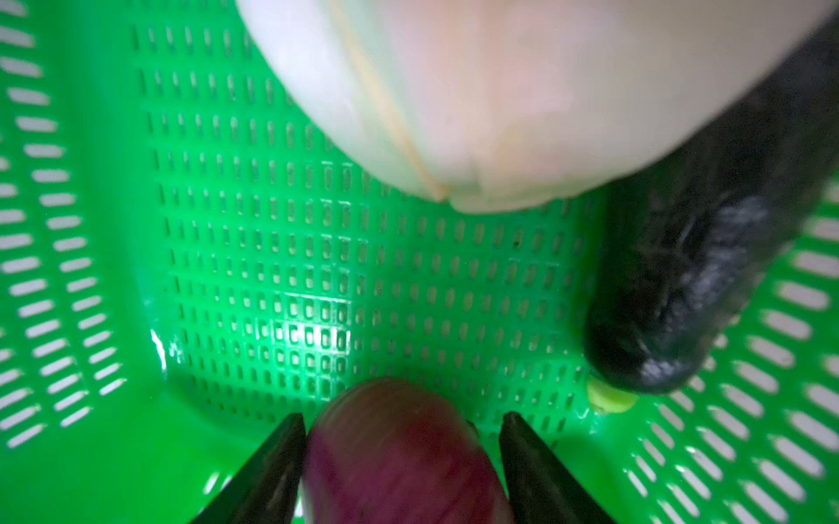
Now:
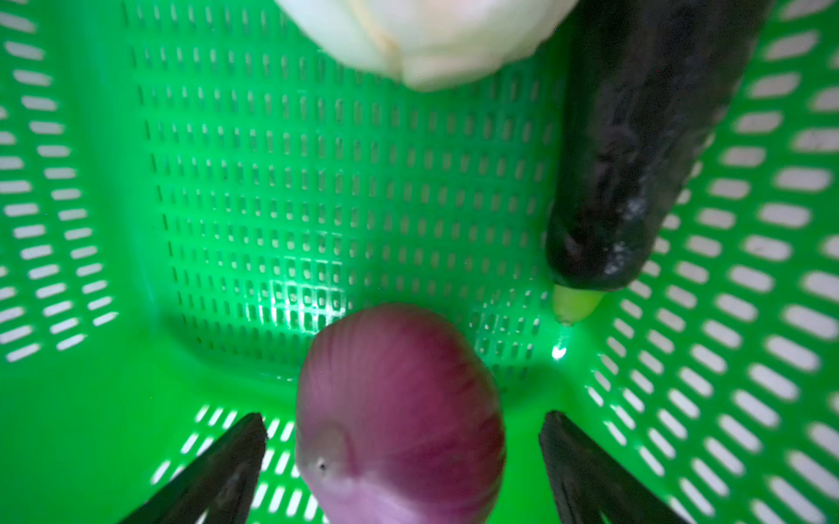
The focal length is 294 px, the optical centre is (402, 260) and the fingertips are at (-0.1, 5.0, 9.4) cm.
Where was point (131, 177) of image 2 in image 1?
[143, 239]
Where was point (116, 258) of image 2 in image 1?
[125, 323]
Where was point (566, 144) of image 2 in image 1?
[610, 255]
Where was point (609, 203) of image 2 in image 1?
[656, 317]
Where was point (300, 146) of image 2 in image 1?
[323, 215]
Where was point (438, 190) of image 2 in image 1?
[468, 264]
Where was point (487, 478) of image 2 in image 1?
out of view
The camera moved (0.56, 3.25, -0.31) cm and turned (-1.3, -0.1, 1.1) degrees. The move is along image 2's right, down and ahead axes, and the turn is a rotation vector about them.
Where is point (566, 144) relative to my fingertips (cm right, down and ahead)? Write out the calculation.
Same point in image 1: (610, 255)
Lens distortion: small
Without the rotation = (610, 255) rotated by (1.3, 0.1, -1.1) degrees = (611, 244)
Parallax in y = 244 - 144 = 100 px
Pixels from centre = 244 - 260 = -16 px
Depth = (focal length * move down - pixels from centre * move ahead) / parallax = (294 * 3.25 - (-16) * (-0.31)) / 100 = (955.5 - 4.96) / 100 = 950.54 / 100 = 9.5 cm
Right of the camera ≈ 5.4 cm
Down from the camera ≈ -3.5 cm
Offset = (right, down, depth) - fingertips = (5.4, -3.5, 9.5) - (-0.1, 5.0, 9.4) = (5.5, -8.5, 0.1) cm
Between the fingers? no
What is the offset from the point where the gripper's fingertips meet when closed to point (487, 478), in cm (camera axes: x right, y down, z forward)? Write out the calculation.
Same point in image 1: out of view, so can't triangulate
Depth by eye ≈ 9.0 cm
Right of the camera ≈ 2.6 cm
Down from the camera ≈ 6.3 cm
Offset = (right, down, depth) - fingertips = (2.6, 6.3, 9.0) - (-0.1, 5.0, 9.4) = (2.7, 1.3, -0.4) cm
Between the fingers? maybe
